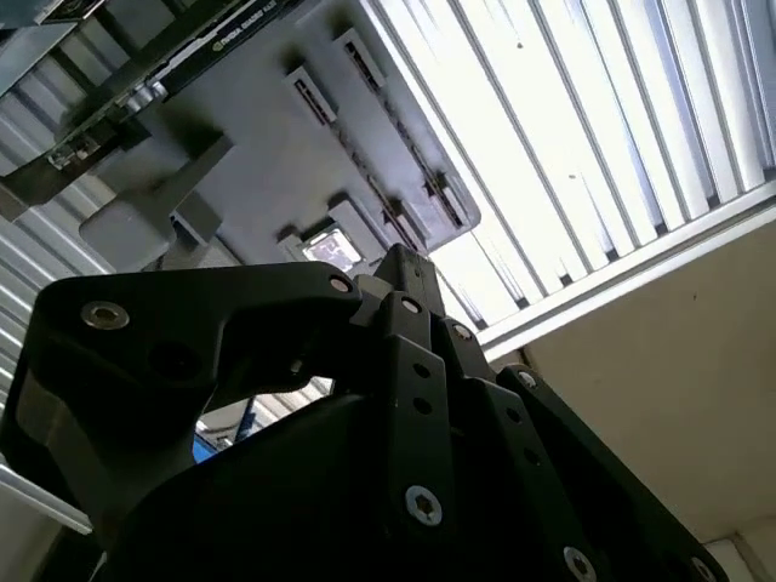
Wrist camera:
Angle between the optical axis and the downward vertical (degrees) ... 33 degrees
